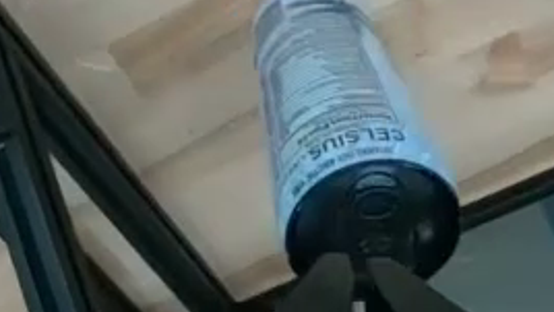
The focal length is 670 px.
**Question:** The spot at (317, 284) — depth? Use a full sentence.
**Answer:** Looking through the camera, the spot at (317, 284) is about 9.1 cm away.

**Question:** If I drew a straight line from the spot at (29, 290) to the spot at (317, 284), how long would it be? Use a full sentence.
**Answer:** A straight line from the spot at (29, 290) to the spot at (317, 284) would be 20.1 cm long.

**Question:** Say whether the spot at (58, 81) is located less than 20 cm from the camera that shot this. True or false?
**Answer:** false

